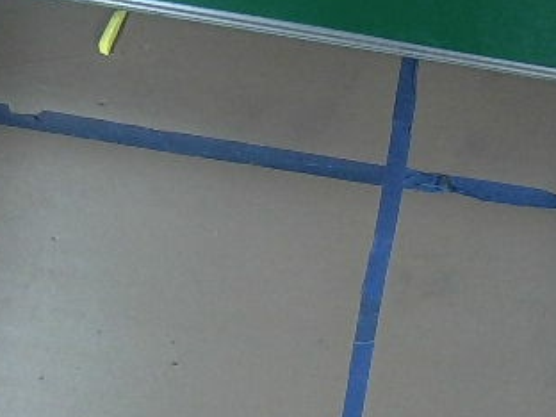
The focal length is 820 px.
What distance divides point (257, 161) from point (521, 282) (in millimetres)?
149

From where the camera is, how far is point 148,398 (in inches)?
16.75

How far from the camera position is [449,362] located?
42.4 cm

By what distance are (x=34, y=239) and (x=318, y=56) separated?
170 millimetres

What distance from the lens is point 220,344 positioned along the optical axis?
1.390 ft

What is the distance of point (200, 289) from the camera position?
0.423m

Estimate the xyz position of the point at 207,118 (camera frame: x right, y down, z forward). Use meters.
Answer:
(-0.035, -0.044, 0.419)

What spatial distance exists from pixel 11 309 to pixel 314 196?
16.6 centimetres

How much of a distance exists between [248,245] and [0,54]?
15.3 cm

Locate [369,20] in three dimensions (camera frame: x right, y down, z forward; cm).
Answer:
(3.7, -7.5, 33.9)

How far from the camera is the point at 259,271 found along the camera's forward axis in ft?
1.385

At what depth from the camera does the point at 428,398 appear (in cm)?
42.5

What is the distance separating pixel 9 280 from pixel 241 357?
12.5cm

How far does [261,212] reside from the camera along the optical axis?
0.421 meters

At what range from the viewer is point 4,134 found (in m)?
0.420

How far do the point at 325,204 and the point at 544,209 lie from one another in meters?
0.113

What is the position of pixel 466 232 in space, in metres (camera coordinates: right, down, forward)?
(0.096, 0.012, 0.421)

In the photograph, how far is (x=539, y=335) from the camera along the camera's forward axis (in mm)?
423
